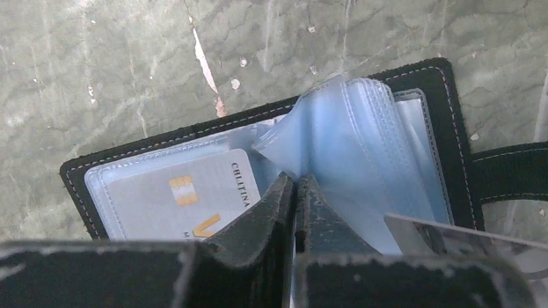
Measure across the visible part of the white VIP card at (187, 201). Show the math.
True span: about 5.7 cm
Opposite edges: (116, 219), (256, 185)
Span in the image = sqrt((256 - 116)^2 + (219 - 185)^2) = 144 px
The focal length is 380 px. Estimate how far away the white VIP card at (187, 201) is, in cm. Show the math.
Distance from the camera = focal length * true span / span in the image = 380 * 5.7 / 144 = 15.0 cm
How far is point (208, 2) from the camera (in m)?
0.14
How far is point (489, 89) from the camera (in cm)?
14.4
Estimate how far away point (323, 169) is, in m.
0.14
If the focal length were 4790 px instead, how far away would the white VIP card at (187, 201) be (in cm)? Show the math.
Distance from the camera = focal length * true span / span in the image = 4790 * 5.7 / 144 = 189.6 cm
